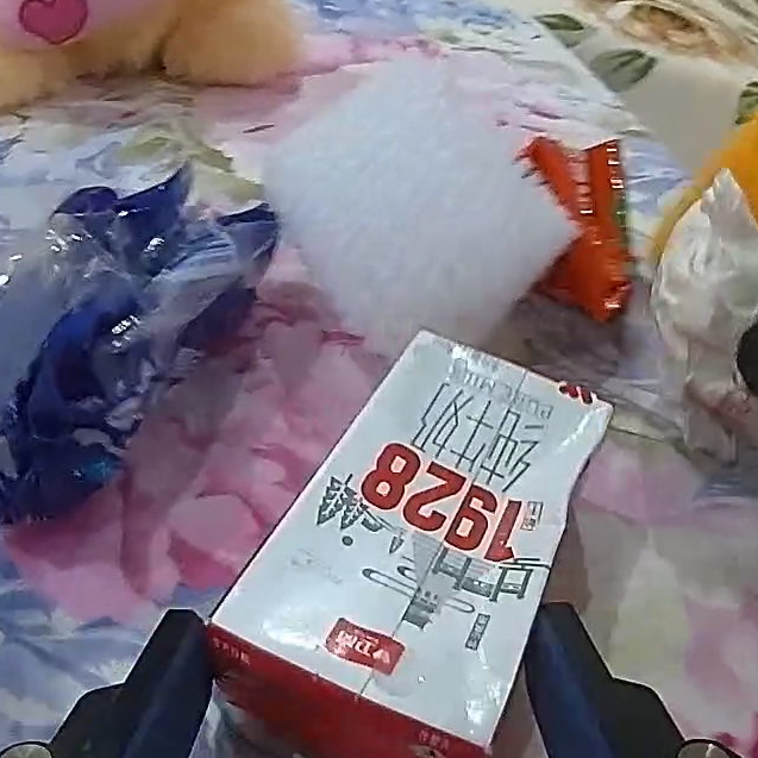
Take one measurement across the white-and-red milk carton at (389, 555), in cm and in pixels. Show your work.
Real size ≈ 4.1 cm
Edges: (282, 518), (540, 609)
Apparent size = sqrt((540 - 282)^2 + (609 - 518)^2) = 274 px
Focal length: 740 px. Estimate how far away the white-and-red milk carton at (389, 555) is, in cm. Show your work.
Distance from the camera = focal length * real size / apparent size = 740 * 4.1 / 274 = 11.1 cm
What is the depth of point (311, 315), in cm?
20.7
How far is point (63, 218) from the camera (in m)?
0.14
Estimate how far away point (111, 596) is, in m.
0.14
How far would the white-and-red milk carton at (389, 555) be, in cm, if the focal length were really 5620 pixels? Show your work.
Distance from the camera = focal length * real size / apparent size = 5620 * 4.1 / 274 = 84.1 cm
